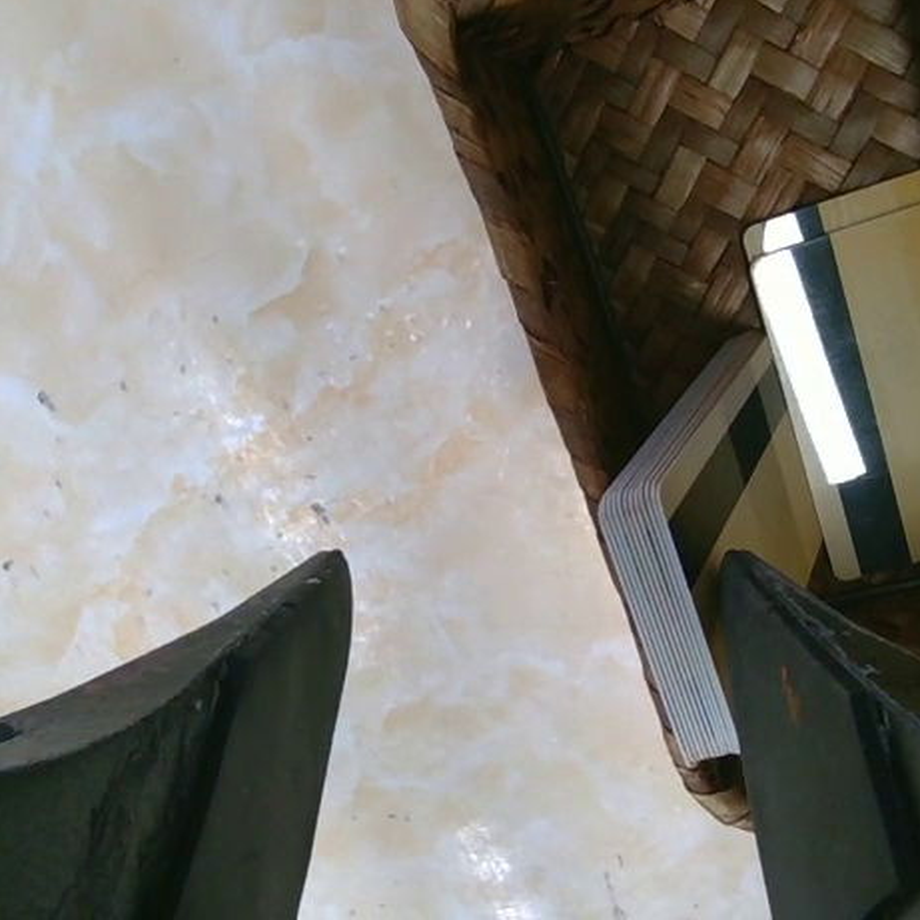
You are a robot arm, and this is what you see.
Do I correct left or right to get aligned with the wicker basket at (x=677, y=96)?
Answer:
right
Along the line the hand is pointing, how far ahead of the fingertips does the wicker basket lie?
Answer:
10.3 cm
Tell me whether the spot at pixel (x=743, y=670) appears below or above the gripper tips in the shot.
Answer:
below
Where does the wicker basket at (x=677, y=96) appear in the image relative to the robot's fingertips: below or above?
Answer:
above
